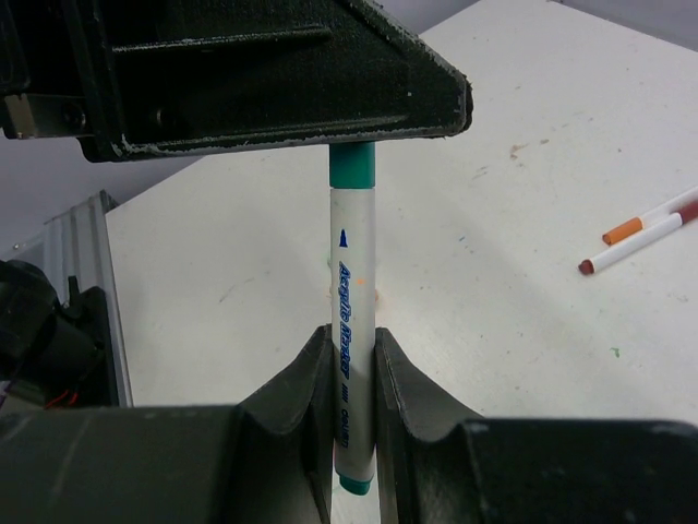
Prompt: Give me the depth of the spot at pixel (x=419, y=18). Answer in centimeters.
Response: Somewhere near 67.1 cm.

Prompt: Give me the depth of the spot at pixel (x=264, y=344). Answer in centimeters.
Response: Somewhere near 40.4 cm.

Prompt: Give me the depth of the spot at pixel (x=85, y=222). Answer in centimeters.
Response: Somewhere near 59.2 cm.

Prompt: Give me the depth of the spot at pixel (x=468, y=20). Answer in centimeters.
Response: Somewhere near 63.1 cm.

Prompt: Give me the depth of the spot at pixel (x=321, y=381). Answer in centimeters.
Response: Somewhere near 9.7 cm.

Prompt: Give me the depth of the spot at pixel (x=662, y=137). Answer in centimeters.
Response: Somewhere near 41.4 cm.

